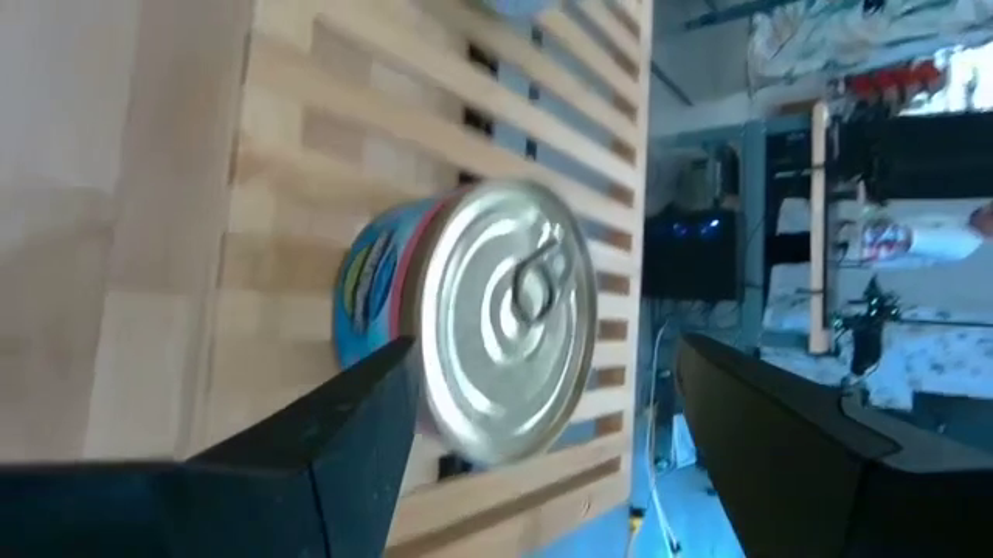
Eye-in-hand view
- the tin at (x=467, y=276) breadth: 88 mm.
